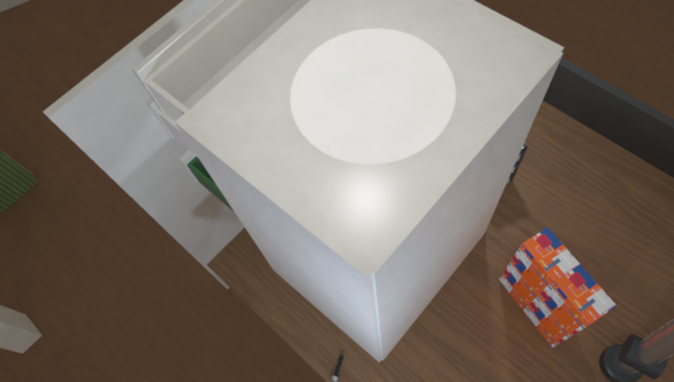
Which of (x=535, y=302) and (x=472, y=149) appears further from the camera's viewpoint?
(x=535, y=302)

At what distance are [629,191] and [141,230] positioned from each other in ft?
5.599

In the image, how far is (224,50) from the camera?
0.817m

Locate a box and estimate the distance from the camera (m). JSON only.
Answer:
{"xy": [554, 288], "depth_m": 0.924}

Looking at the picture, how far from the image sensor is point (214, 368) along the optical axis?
72.41 inches

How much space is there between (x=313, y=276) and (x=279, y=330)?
0.378 meters

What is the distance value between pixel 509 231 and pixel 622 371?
34.9 centimetres

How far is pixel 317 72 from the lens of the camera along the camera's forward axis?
0.652m

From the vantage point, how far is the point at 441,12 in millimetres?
694

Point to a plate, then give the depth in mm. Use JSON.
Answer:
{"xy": [373, 96], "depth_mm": 641}

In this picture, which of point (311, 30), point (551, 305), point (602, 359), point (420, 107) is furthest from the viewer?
point (602, 359)

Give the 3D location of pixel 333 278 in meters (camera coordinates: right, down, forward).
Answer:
(-0.005, 0.115, 0.699)

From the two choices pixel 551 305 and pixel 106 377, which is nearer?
pixel 551 305

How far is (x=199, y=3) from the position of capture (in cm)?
104.4

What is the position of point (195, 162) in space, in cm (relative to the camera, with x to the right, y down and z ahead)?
(-29.6, -5.9, 109.9)

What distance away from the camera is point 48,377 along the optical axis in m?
1.880

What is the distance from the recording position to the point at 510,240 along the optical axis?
3.888ft

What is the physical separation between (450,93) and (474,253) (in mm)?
646

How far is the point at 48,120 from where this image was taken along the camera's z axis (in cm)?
238.5
